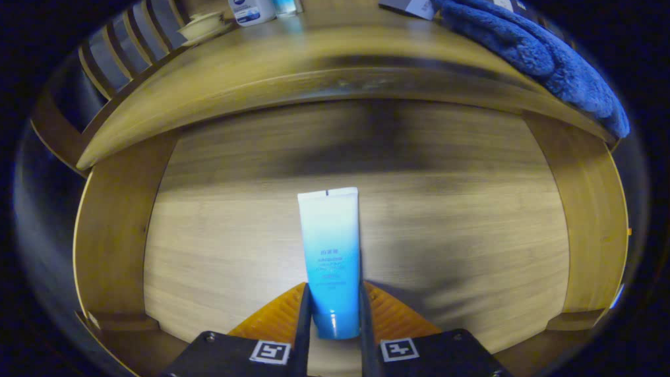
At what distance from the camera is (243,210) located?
18.8 centimetres

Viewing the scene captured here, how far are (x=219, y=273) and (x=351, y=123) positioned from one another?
216mm

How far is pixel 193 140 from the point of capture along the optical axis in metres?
0.25

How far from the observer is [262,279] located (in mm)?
156

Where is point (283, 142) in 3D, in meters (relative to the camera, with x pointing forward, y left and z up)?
(0.222, 0.054, 0.057)

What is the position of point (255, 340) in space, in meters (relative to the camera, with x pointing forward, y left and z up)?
(0.062, 0.033, -0.069)

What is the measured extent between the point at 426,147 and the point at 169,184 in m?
0.30

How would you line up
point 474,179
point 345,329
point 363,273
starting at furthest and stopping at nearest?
point 474,179 > point 363,273 > point 345,329

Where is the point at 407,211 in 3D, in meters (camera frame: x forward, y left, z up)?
(0.172, -0.061, -0.021)

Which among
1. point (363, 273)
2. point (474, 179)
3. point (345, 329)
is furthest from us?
point (474, 179)

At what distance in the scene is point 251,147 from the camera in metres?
0.23

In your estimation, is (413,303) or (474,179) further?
(474,179)

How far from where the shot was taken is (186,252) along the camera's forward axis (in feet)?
0.57

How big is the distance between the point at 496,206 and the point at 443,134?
0.338 ft

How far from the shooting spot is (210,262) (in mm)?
166

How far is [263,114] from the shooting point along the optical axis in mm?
252

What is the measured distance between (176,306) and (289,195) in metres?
0.19

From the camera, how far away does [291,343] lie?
68 mm

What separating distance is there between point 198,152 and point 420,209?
26.6cm

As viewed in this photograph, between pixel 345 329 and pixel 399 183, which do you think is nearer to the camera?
pixel 345 329

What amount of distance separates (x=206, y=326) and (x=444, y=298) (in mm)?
215

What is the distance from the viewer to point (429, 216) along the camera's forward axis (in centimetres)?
16.7

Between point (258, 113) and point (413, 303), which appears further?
point (258, 113)
